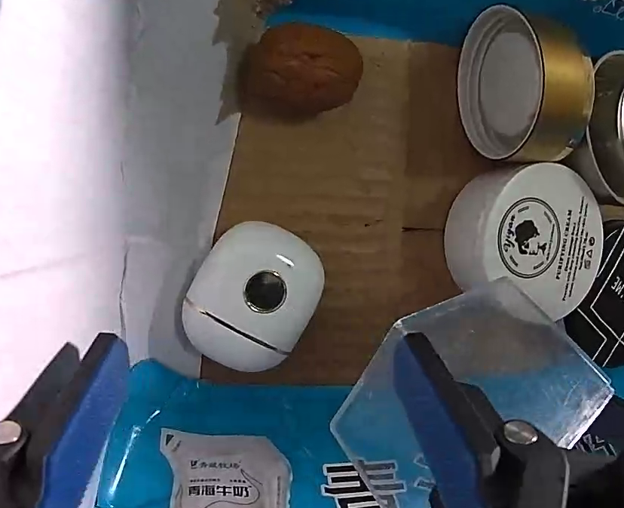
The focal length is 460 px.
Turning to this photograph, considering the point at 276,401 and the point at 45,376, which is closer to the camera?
the point at 45,376

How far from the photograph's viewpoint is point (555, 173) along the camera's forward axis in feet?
0.568

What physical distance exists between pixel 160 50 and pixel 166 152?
0.116 feet

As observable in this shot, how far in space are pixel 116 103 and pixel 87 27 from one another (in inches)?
1.10

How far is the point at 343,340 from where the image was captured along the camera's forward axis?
0.652ft

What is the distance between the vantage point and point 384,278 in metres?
0.201

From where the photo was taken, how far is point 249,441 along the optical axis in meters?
0.170

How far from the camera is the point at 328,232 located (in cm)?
19.3

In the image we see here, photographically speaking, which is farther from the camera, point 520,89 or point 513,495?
point 520,89

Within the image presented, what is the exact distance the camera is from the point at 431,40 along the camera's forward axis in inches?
7.52

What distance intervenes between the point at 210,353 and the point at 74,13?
0.413 ft

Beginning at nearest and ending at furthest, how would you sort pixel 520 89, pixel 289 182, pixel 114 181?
1. pixel 114 181
2. pixel 520 89
3. pixel 289 182

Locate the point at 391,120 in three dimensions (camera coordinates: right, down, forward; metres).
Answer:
(0.035, -0.057, 0.193)

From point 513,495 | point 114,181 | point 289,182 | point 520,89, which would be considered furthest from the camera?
point 289,182

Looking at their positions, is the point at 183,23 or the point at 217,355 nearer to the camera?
the point at 183,23

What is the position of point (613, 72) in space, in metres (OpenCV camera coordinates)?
(0.132, -0.073, 0.157)

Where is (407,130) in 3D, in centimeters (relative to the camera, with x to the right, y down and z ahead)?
(4.3, -5.3, 19.5)

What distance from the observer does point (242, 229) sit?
16.8 cm

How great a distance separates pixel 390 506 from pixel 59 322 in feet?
0.432

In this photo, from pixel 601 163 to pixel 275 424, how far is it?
17.3 cm

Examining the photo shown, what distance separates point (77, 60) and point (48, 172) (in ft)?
0.094

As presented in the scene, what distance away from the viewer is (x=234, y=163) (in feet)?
0.590

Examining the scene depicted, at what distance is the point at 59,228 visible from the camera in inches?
3.96
